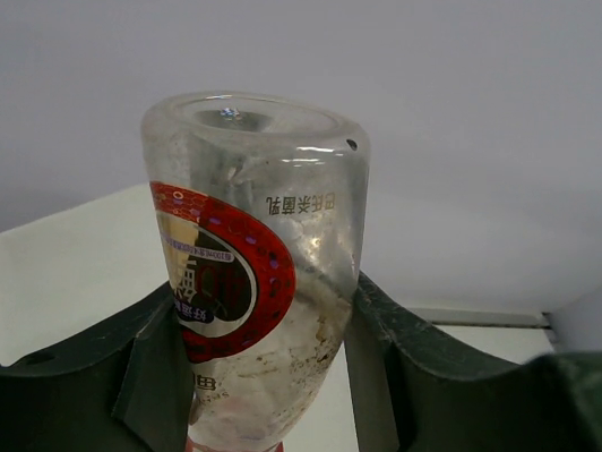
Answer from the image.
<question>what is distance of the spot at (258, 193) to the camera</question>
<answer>The camera is 93 millimetres from the spot at (258, 193).</answer>
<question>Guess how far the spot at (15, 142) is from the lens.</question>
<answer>That's 347 millimetres.</answer>
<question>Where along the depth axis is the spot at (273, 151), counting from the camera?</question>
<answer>Depth: 91 millimetres.</answer>
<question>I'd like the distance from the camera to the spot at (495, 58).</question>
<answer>That's 368 millimetres.</answer>
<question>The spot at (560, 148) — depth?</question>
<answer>That's 477 millimetres.</answer>
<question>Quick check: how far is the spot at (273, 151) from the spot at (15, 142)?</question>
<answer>Just about 344 millimetres.</answer>
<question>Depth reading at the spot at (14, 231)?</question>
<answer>Depth: 212 millimetres.</answer>
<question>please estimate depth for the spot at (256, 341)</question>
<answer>The spot at (256, 341) sits about 111 millimetres away.</answer>
